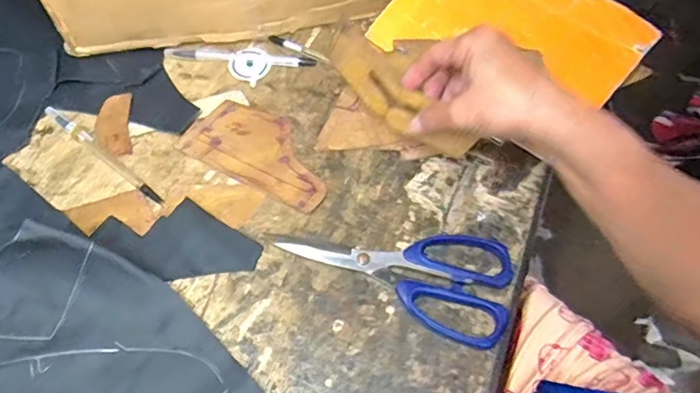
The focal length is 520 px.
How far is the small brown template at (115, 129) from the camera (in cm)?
47.8
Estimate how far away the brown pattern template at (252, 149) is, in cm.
46.0
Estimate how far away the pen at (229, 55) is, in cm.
50.7
